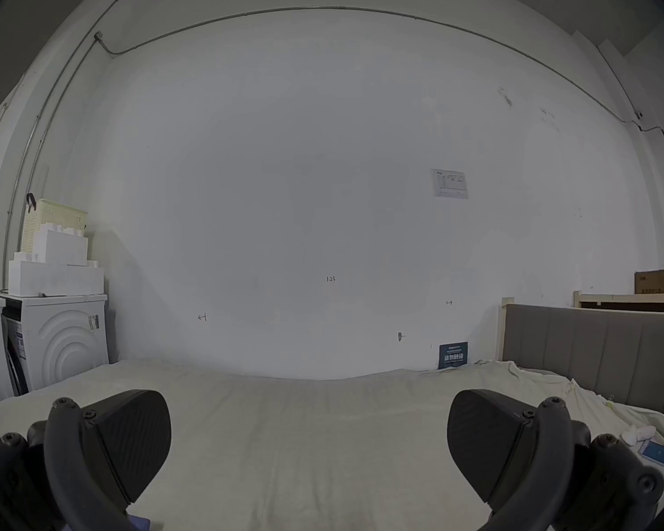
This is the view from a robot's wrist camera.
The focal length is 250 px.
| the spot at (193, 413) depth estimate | 25 in |
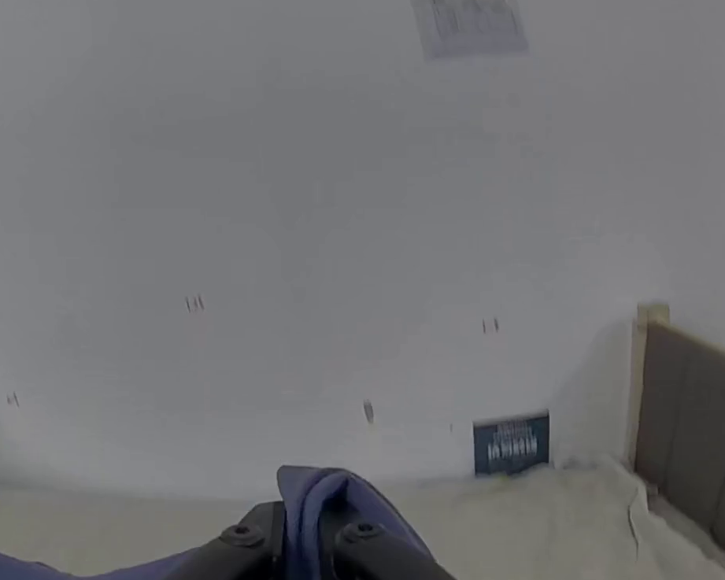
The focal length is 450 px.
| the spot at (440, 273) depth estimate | 36 in |
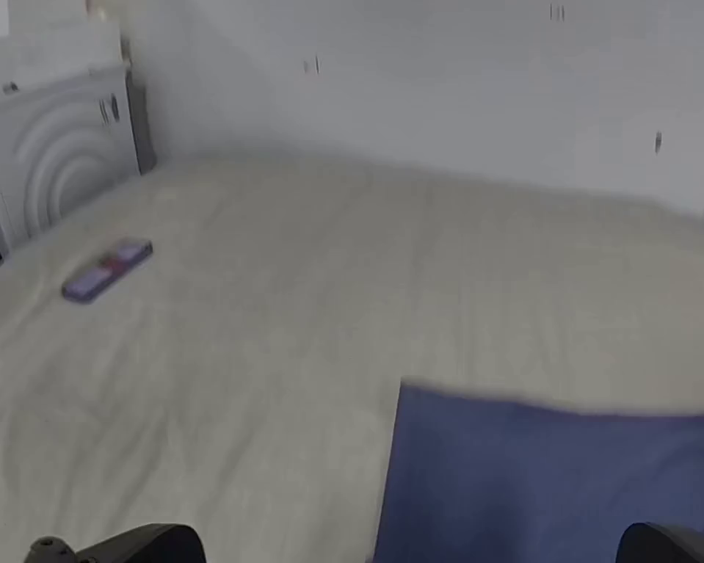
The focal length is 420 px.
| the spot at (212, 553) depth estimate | 10 in |
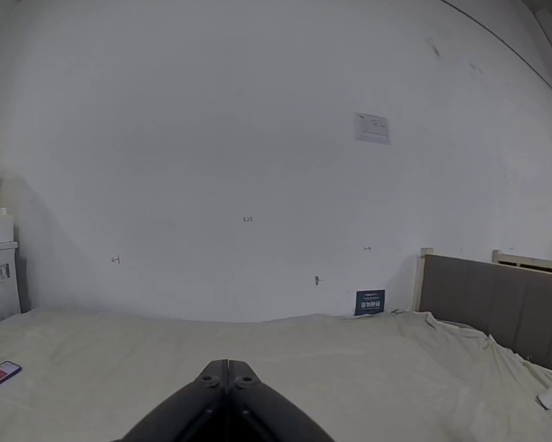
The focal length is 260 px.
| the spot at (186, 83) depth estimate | 45 in |
